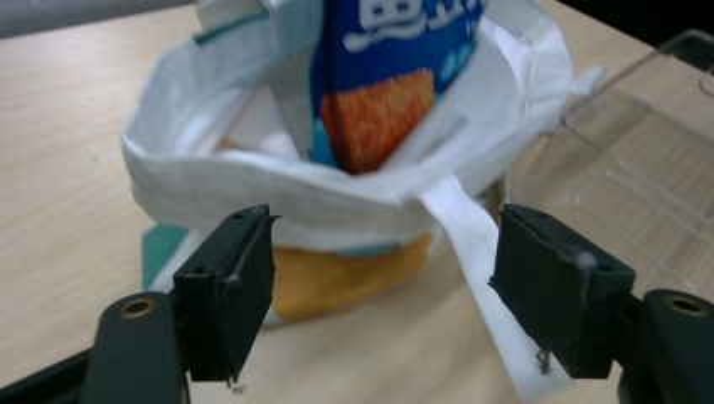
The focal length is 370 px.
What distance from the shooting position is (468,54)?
8.14 inches

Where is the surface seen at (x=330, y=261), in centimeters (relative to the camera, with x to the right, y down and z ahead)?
(-1.6, 3.6, 22.1)

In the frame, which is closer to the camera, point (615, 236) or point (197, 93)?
point (197, 93)

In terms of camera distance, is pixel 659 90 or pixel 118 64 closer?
pixel 118 64

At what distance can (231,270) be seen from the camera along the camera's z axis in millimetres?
69

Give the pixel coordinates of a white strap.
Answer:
[470, 253]

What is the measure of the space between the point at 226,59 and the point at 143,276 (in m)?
0.13

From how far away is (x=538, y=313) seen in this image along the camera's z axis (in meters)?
0.07

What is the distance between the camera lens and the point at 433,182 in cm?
16.1

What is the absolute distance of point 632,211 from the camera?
1.023 ft

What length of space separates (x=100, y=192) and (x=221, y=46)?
0.14m

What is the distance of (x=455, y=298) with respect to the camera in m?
0.24

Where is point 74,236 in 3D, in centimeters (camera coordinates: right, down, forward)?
(-17.6, 2.1, 22.6)

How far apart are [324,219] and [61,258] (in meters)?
0.17

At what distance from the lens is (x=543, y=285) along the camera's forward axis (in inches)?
2.88

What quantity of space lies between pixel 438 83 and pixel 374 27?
0.184 feet

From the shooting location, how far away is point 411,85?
18.9 cm

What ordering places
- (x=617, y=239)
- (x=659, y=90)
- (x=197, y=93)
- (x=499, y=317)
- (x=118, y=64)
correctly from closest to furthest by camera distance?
(x=499, y=317), (x=197, y=93), (x=617, y=239), (x=118, y=64), (x=659, y=90)
